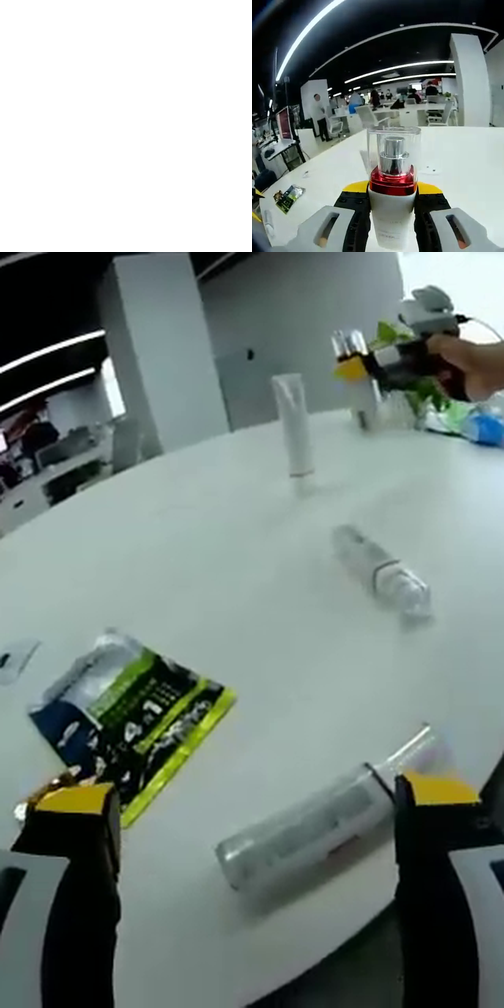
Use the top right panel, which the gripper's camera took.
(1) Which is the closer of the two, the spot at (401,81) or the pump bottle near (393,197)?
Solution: The pump bottle near (393,197).
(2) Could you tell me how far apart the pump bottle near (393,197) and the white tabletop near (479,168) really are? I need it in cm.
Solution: About 42.0 cm.
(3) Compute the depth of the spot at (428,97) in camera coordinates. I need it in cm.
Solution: About 334.0 cm.
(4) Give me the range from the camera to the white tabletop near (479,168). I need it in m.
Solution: About 0.260 m.
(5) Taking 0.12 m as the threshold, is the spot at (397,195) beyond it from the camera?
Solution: No.
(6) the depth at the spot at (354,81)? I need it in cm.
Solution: About 518.5 cm.
